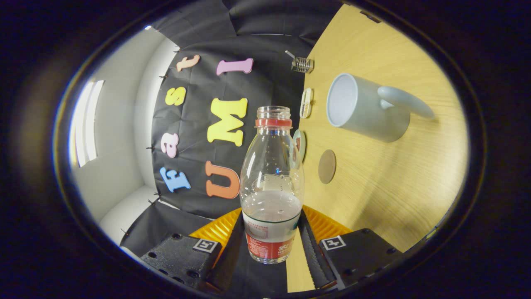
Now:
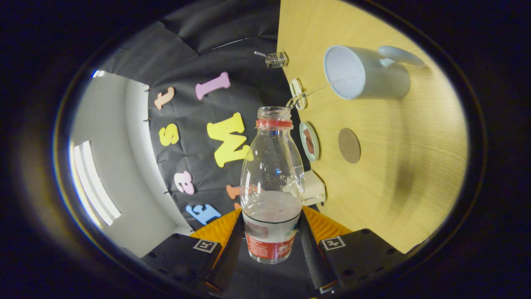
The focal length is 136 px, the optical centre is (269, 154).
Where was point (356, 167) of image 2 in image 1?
[325, 187]
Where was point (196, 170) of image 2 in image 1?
[185, 136]
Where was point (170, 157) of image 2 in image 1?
[167, 116]
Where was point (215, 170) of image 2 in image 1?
[202, 142]
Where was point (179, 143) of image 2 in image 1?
[180, 106]
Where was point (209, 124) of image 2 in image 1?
[215, 99]
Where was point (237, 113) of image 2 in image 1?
[244, 99]
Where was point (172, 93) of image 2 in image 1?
[196, 60]
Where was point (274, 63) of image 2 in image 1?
[299, 67]
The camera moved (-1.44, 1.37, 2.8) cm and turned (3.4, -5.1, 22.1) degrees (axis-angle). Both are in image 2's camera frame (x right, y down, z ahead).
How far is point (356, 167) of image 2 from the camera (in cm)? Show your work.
Same point in image 1: (325, 187)
Lens distortion: too large to triangulate
Depth by eye ≈ 29.7 cm
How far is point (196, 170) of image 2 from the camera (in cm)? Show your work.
Same point in image 1: (185, 136)
Lens distortion: too large to triangulate
Depth by eye ≈ 99.9 cm
